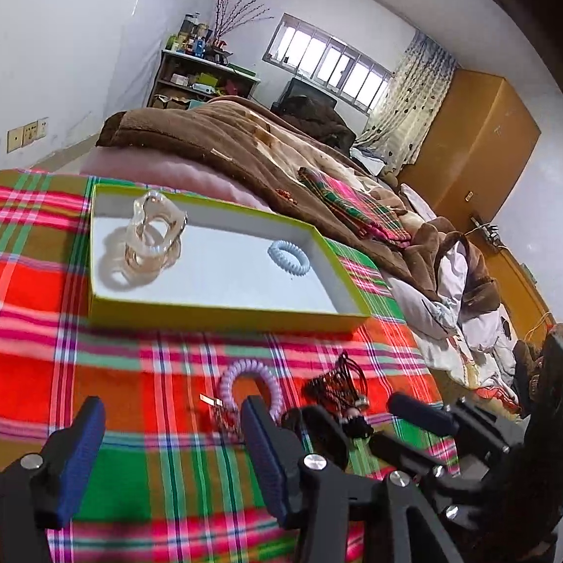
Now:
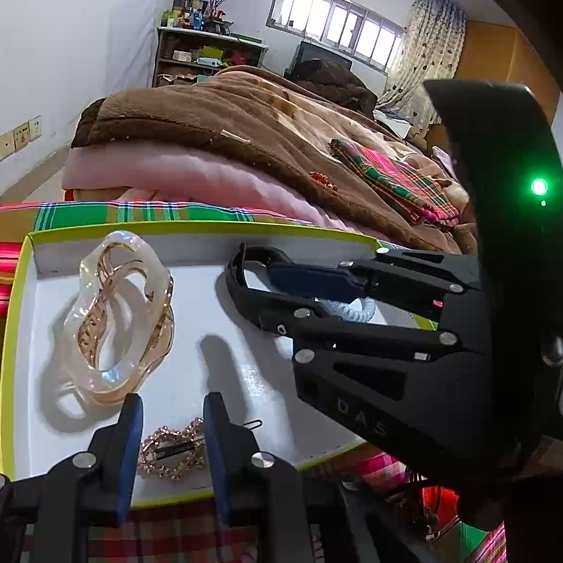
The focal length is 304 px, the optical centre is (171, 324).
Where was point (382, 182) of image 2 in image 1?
[338, 204]
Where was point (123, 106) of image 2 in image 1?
[140, 121]
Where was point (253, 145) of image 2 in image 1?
[233, 163]
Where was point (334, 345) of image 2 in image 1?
moved
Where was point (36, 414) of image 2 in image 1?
[97, 280]
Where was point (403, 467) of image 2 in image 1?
[333, 359]
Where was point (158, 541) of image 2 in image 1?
[172, 353]
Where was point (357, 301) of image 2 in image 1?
[297, 262]
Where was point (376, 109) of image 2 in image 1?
[353, 147]
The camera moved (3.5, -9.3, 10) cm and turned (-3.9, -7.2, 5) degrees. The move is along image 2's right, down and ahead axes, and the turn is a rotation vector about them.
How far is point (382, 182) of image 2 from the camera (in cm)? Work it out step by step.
Same point in image 1: (338, 204)
Lens distortion: too large to triangulate
Depth by eye ≈ 46.5 cm
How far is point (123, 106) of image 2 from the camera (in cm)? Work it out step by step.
Same point in image 1: (140, 121)
Lens distortion: too large to triangulate
Depth by eye ≈ 34.1 cm
